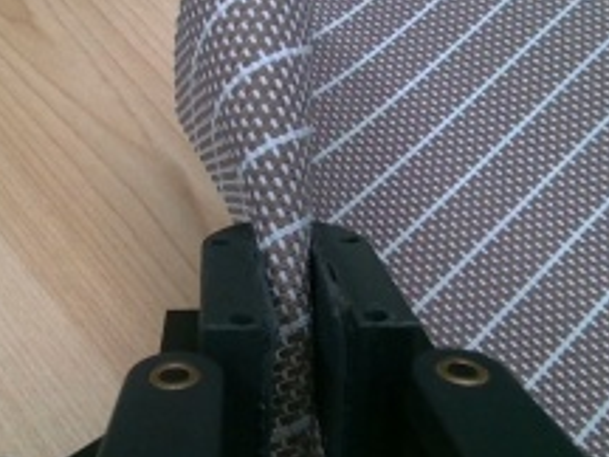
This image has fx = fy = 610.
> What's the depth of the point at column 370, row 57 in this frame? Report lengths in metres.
0.154 m
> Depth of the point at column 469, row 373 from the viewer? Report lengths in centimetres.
7.3 cm
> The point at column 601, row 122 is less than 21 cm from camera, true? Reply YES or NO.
YES
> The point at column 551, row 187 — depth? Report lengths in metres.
0.140 m
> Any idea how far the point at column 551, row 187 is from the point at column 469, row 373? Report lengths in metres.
0.080 m
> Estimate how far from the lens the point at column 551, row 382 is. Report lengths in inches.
4.5 in
